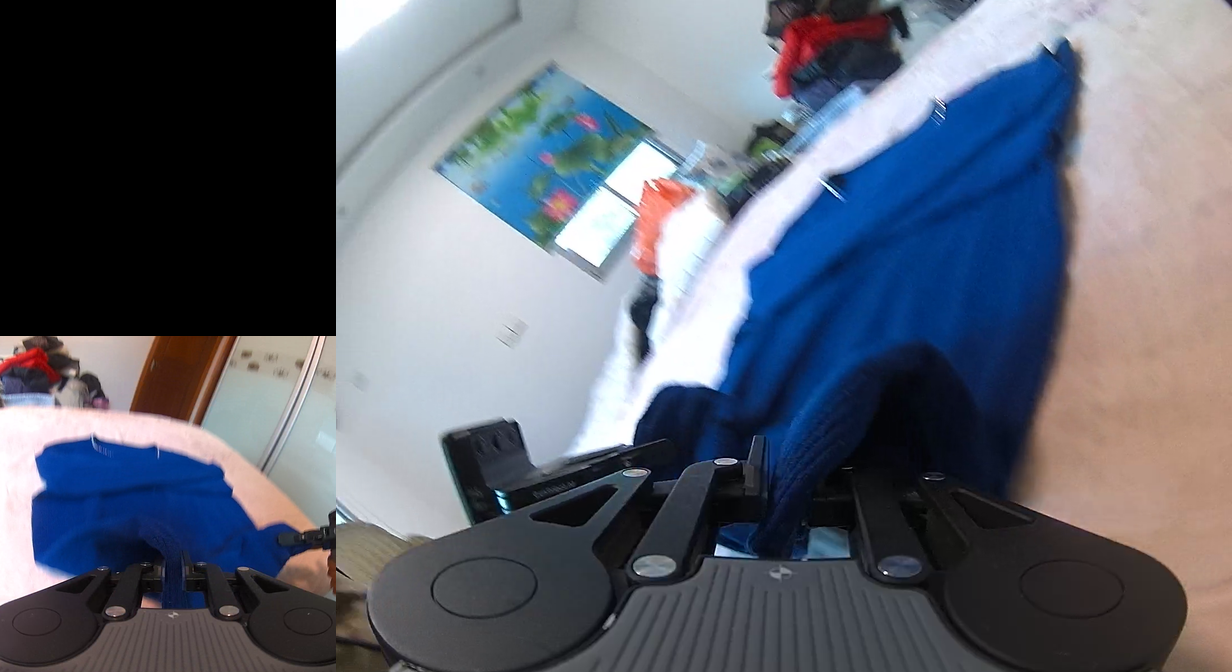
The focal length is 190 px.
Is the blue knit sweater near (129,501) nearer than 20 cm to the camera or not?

no

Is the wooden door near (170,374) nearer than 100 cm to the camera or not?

no

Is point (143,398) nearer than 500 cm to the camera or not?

yes

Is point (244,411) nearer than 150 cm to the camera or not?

yes

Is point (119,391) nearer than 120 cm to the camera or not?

no

